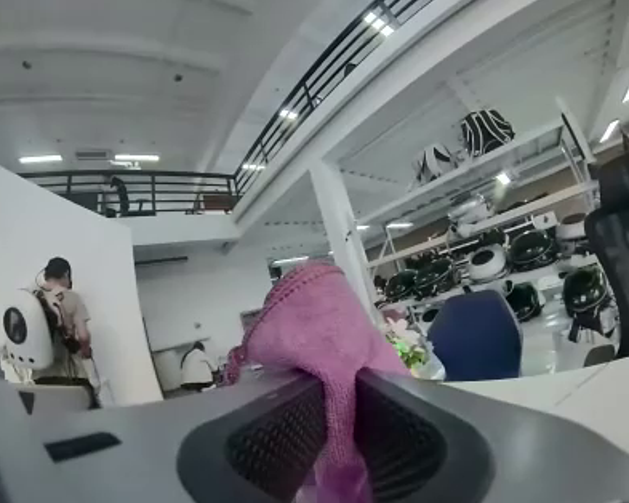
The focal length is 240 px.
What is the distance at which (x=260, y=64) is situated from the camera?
381.1 centimetres

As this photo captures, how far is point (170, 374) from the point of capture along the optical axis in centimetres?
384.9

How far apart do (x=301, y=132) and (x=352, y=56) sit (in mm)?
1063

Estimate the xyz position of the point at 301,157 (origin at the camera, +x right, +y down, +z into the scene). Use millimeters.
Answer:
(-164, -1095, 2741)

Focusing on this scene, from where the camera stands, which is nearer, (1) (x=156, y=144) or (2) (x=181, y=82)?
(2) (x=181, y=82)

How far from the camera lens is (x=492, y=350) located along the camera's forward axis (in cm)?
81.7

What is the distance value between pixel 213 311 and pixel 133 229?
89.71 inches

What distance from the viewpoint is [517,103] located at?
215.9cm

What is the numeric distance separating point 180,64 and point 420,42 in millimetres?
5287

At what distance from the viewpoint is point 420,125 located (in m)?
2.595

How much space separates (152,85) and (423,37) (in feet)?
19.391

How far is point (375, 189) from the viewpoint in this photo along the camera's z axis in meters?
4.223

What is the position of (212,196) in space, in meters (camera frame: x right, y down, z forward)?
(-2.082, -1.104, 4.723)

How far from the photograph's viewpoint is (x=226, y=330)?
16.175ft

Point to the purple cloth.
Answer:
(308, 325)

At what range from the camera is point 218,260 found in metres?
5.292

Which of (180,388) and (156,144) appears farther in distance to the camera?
(156,144)

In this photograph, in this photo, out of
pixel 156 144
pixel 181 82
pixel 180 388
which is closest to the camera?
pixel 180 388
